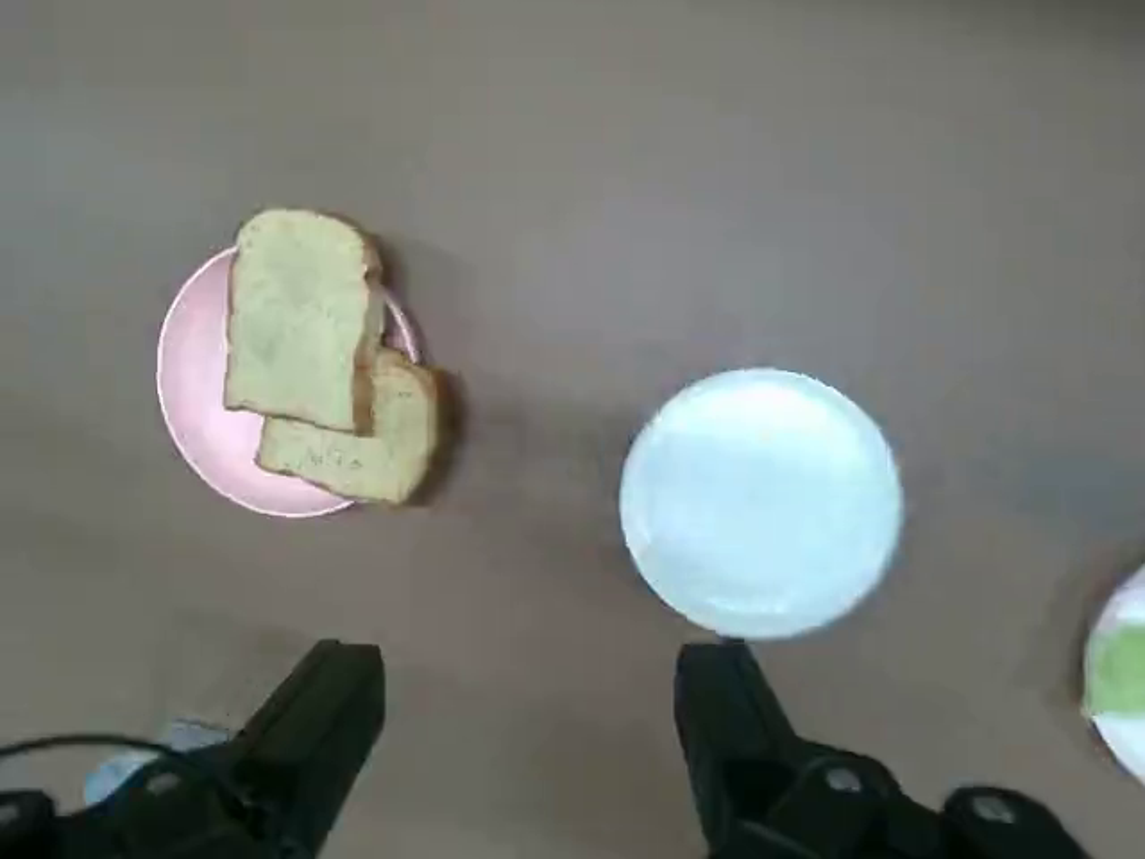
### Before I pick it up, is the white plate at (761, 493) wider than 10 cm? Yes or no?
Yes.

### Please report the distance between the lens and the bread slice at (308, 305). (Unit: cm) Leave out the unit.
46.1

